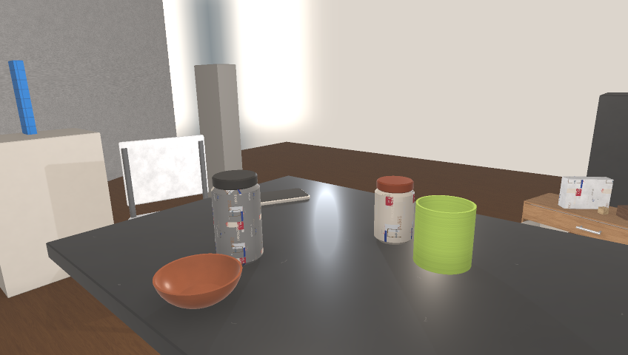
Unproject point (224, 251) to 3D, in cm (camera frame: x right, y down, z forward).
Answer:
(-13.1, 10.9, 56.9)

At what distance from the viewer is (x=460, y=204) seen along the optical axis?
584 millimetres

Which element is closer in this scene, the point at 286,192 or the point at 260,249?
the point at 260,249

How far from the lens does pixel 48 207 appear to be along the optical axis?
2.20 meters

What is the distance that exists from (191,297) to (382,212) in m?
0.33

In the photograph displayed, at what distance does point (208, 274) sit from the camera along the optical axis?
20.78 inches

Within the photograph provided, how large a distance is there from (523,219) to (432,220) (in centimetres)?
190.7

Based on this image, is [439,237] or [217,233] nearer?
[439,237]

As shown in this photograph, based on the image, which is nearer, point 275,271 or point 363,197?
point 275,271

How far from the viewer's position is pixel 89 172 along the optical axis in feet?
7.66

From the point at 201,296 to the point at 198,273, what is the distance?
0.09m

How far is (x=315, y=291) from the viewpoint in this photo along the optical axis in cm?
50.3

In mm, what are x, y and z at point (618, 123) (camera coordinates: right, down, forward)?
(1750, -313, 2228)

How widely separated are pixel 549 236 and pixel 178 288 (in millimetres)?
603

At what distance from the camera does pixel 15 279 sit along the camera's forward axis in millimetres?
2130

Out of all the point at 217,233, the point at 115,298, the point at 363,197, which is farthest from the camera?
the point at 363,197

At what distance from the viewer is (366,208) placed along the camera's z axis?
81.8 centimetres

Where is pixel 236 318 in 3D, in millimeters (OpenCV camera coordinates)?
(-90, 164, 450)

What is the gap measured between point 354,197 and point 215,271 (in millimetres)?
439

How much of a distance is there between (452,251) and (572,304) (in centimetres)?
14.7

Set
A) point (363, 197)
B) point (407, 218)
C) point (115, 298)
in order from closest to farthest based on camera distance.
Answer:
point (115, 298) < point (407, 218) < point (363, 197)

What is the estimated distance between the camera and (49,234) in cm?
222.0

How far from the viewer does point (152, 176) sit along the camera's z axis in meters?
2.01
